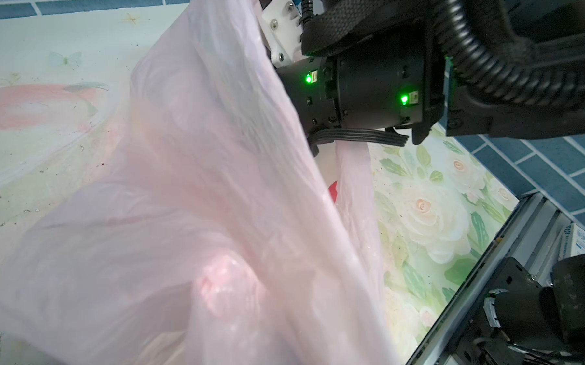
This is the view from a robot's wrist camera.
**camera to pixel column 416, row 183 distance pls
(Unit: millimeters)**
400

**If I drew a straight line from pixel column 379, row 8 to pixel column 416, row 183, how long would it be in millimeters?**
359

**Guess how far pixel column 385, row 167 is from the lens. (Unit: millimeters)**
399

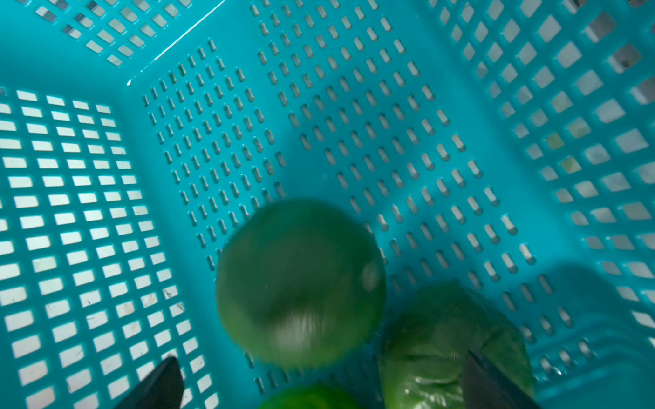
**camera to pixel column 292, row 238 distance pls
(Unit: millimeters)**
127

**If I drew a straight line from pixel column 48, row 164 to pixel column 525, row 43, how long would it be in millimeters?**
237

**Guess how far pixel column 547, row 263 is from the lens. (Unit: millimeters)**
156

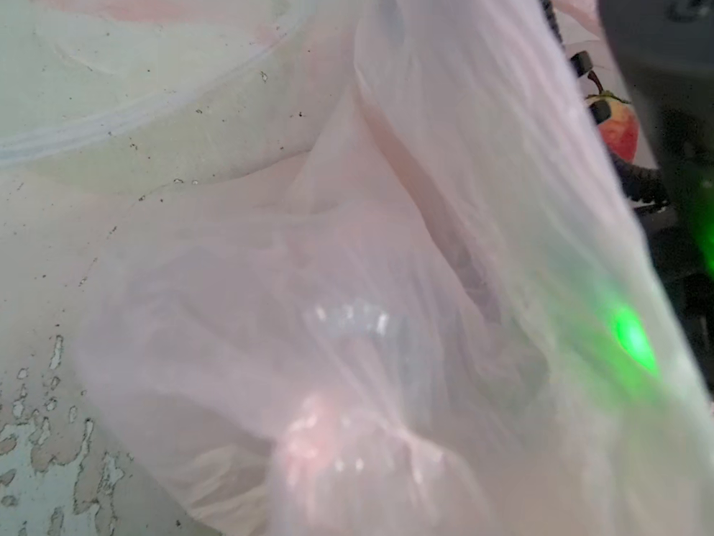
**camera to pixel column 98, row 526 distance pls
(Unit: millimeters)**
259

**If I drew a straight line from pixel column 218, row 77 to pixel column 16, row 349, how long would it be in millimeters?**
184

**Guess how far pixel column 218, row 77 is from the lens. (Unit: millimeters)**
348

